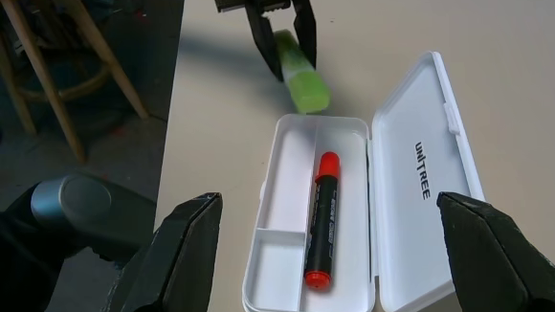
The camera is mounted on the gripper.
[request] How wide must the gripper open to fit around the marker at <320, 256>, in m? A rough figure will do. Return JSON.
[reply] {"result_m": 0.02}
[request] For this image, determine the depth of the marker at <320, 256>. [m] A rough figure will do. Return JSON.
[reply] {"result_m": 0.25}
